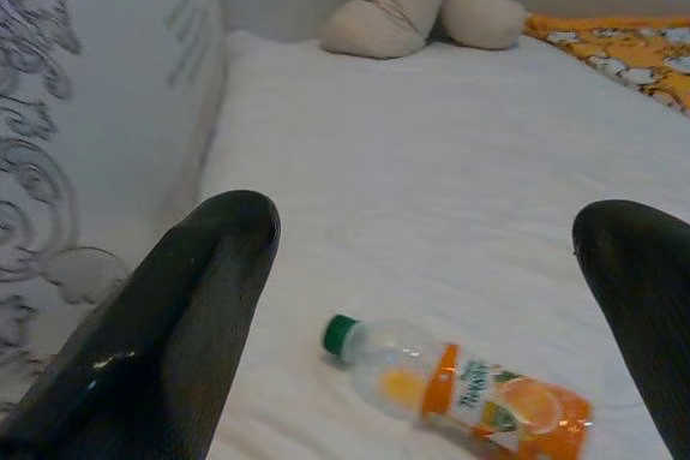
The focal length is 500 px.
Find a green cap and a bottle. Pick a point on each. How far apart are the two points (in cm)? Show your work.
Green cap: at (340, 327), depth ~ 36.7 cm
Bottle: at (414, 376), depth ~ 35.4 cm
Offset in the image plane ~ 6.3 cm
Depth offset = 36.7 - 35.4 = 1.3 cm
Straight-line distance = sqrt(offset in the image plane**2 + depth offset**2) = sqrt(6.3**2 + 1.3**2) = 6.4 cm
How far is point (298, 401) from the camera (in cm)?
34.9
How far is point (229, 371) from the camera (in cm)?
8.1
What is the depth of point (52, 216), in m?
0.25
